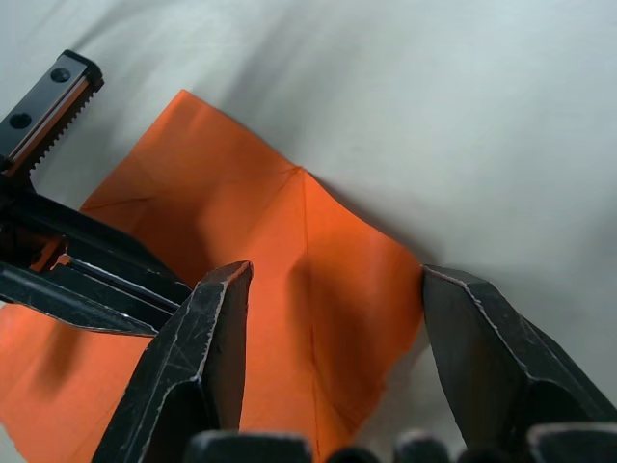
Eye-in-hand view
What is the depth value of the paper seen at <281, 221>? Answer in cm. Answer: about 12.8 cm
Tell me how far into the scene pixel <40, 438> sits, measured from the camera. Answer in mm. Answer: about 131 mm
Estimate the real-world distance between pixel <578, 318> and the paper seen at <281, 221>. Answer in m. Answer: about 0.087 m
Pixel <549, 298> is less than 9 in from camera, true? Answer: yes
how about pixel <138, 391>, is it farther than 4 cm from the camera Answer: yes
